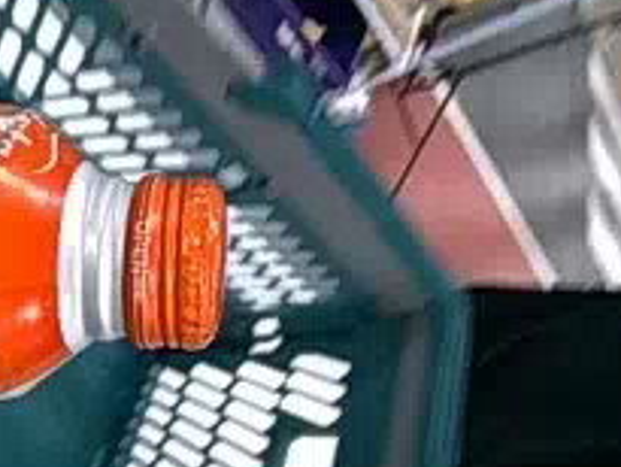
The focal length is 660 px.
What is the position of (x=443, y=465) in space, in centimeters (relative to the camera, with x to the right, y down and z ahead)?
(5.9, 10.6, 31.2)

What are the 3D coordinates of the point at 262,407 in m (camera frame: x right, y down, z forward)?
(-0.030, 0.104, 0.391)

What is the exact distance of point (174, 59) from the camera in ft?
0.853

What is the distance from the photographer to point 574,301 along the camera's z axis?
243.4cm

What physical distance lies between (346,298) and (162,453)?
0.160 metres

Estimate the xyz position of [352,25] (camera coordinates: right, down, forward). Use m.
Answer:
(0.107, -0.561, 1.827)

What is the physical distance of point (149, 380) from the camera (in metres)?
0.461

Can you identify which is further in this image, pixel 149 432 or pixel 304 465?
pixel 149 432

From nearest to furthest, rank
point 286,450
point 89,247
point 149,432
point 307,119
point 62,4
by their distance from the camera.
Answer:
1. point 89,247
2. point 62,4
3. point 307,119
4. point 286,450
5. point 149,432

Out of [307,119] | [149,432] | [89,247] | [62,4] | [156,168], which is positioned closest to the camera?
[89,247]

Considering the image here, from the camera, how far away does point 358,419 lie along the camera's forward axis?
0.347m

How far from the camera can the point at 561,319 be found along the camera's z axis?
2394 millimetres

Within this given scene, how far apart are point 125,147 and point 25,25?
0.245ft

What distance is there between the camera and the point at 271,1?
1556 mm

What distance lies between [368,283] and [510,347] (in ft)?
7.043

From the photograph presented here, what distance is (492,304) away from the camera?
2.453m

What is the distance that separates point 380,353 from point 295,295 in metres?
0.057

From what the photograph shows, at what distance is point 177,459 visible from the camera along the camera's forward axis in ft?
1.323

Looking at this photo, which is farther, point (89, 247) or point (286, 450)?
point (286, 450)

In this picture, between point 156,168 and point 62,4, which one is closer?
point 62,4

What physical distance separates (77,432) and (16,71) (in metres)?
0.256

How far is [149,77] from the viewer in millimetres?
271

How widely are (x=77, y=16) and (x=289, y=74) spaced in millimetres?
89
